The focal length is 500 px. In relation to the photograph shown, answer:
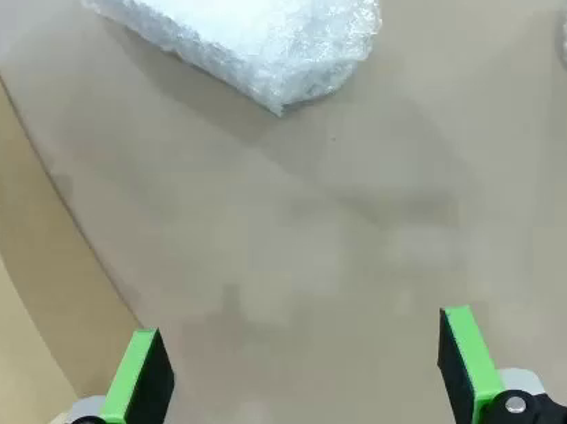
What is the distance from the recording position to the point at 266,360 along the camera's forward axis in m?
0.250

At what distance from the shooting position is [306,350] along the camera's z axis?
0.811 ft

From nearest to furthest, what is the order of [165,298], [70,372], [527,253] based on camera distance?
[70,372]
[527,253]
[165,298]

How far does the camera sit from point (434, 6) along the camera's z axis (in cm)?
24.6

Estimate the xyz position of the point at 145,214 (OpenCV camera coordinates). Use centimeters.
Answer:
(-7.6, 0.1, 26.7)

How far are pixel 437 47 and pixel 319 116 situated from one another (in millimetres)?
74

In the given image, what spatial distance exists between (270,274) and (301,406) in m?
0.072

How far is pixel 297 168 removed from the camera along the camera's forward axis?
25.4 centimetres

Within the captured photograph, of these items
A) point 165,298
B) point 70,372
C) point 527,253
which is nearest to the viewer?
point 70,372

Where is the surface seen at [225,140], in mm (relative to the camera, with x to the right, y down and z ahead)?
(-31, -38, 261)

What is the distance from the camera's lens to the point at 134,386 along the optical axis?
0.111 m

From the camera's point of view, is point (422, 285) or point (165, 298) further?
point (165, 298)

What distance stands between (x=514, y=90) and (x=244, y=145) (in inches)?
5.74

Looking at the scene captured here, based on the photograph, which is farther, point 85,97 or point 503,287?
point 85,97

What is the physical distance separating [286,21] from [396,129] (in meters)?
0.095

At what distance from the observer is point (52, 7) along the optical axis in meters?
0.290

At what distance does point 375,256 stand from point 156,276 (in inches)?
4.61

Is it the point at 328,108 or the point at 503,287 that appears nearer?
the point at 503,287

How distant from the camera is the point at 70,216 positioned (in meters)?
0.276

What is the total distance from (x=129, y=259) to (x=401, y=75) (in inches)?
6.98

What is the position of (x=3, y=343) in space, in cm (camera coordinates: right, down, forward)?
(-17.9, 8.6, 27.6)

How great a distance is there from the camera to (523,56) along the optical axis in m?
0.235

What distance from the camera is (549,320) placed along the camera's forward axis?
225mm
